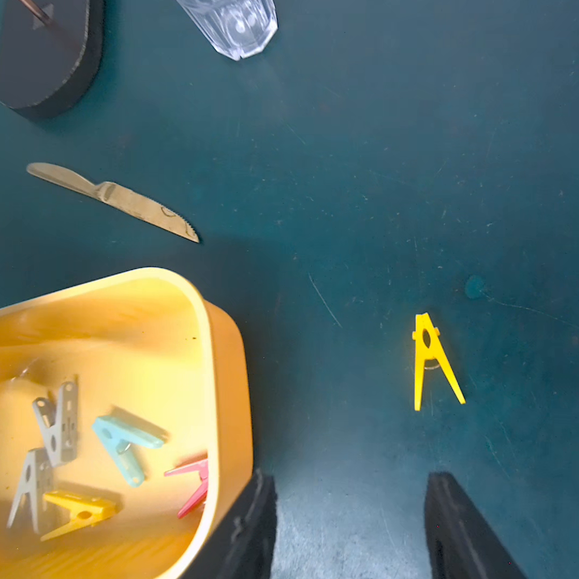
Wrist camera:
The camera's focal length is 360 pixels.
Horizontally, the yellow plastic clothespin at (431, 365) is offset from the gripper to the right.
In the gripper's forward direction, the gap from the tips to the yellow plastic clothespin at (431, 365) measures 13.2 cm.
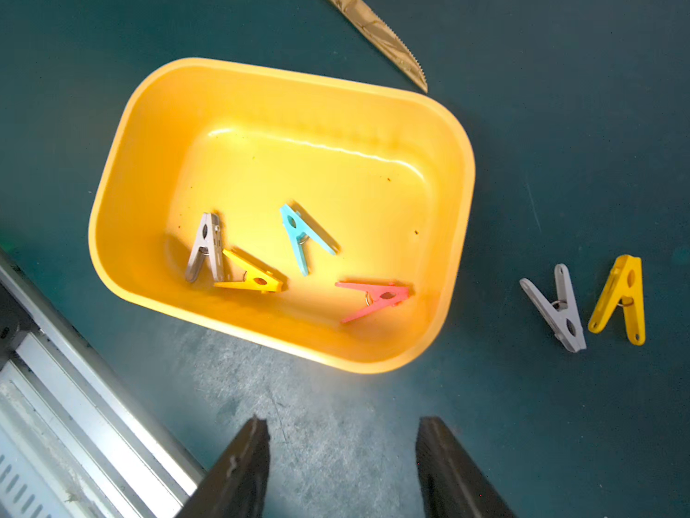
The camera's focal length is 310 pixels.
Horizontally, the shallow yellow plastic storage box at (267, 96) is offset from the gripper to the left.
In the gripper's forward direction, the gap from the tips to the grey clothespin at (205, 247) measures 18.0 cm.
